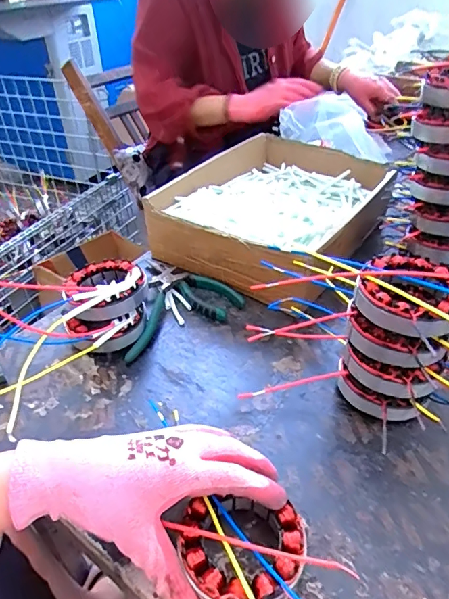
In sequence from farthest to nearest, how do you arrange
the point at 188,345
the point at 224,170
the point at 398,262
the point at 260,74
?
1. the point at 260,74
2. the point at 224,170
3. the point at 188,345
4. the point at 398,262

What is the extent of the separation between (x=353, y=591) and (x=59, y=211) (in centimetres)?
114.5

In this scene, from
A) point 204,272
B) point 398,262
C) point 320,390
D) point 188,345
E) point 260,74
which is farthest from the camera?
point 260,74

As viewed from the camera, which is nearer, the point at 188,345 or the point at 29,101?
the point at 188,345

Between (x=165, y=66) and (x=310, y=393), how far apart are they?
79.2 cm

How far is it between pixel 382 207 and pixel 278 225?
13.4 centimetres

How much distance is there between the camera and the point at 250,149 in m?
0.73

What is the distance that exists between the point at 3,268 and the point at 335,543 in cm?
101.7

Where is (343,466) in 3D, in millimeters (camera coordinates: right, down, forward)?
(102, 142, 381)

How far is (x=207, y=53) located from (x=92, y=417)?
807 mm

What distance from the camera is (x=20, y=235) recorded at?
1.11m

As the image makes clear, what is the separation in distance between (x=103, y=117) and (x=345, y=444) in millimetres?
1066

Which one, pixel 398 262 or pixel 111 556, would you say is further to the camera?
pixel 398 262

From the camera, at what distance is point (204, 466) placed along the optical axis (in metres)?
0.30

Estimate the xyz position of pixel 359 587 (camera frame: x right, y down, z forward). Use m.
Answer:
(0.093, 0.198, 0.308)

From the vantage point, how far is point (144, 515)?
283 mm

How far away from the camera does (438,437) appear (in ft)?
1.32

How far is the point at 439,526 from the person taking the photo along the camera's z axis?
1.113ft

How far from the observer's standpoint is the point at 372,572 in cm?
31.5

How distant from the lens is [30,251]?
3.791 ft

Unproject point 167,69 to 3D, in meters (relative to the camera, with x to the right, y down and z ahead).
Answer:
(-0.121, -0.485, 0.946)

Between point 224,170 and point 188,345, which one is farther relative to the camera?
point 224,170

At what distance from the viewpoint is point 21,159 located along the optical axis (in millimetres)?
1486
